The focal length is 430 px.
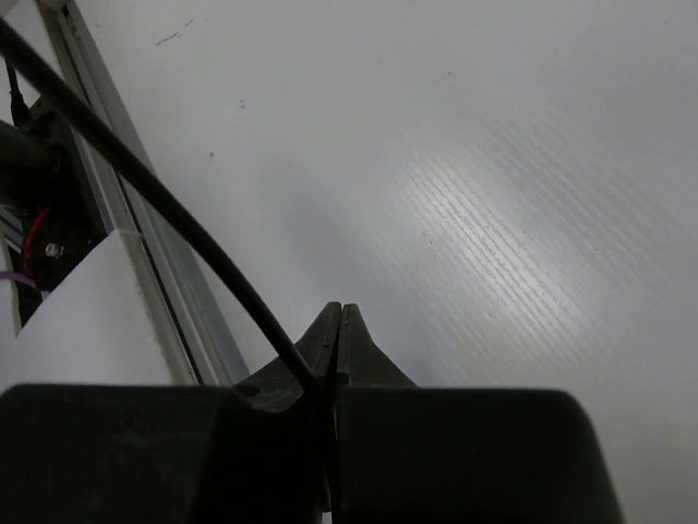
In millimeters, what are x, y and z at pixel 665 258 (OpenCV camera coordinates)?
(118, 0, 162)

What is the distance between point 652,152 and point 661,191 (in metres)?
0.02

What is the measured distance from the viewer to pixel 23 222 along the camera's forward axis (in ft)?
1.16

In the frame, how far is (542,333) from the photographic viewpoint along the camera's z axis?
17.4cm

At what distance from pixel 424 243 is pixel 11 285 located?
357mm

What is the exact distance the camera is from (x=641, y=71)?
7.27 inches

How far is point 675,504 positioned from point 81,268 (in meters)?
0.36

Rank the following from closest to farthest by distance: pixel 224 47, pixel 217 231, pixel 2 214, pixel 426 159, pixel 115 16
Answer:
pixel 426 159 → pixel 217 231 → pixel 224 47 → pixel 2 214 → pixel 115 16

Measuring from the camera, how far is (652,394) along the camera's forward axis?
0.502 feet

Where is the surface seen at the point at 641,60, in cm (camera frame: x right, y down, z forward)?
(12.4, -8.7, 18.6)

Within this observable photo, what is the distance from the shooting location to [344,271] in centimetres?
22.2

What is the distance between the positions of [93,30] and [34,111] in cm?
9.9

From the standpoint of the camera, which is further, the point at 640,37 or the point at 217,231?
the point at 217,231

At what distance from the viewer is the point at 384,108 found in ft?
0.78

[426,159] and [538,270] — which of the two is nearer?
[538,270]

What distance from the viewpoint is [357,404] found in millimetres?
33

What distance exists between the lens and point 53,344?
0.994ft
